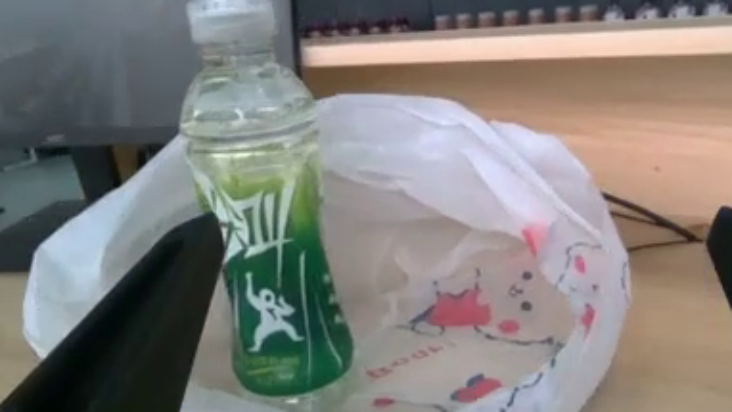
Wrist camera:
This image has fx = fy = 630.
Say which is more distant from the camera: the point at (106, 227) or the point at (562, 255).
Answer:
I'd go with the point at (562, 255).
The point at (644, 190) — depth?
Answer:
Looks like 570 millimetres.
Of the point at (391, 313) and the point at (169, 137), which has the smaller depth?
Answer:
Pretty sure it's the point at (391, 313).
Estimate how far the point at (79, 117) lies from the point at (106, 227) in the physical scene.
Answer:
Looks like 402 millimetres.
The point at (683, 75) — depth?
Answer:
That's 522 millimetres.
